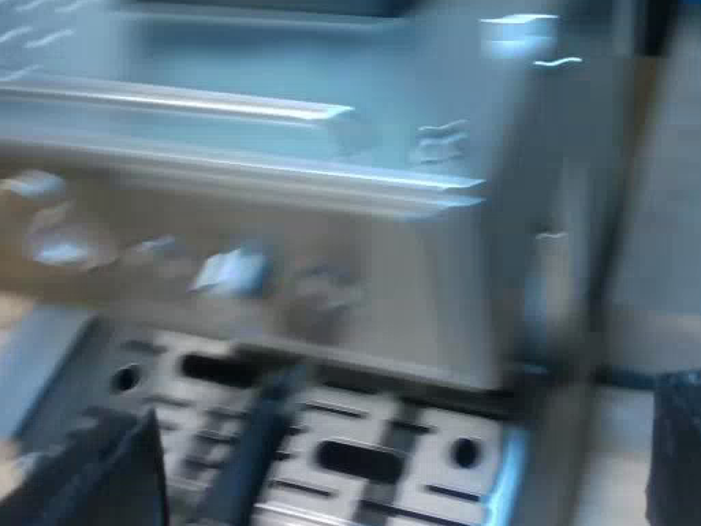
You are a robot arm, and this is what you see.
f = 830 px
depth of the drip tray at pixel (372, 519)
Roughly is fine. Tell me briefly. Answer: It's roughly 44 cm from the lens.
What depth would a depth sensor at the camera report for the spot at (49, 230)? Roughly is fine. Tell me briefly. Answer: Roughly 30 cm.
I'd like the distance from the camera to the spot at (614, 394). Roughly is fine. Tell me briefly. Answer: 51 cm, roughly.
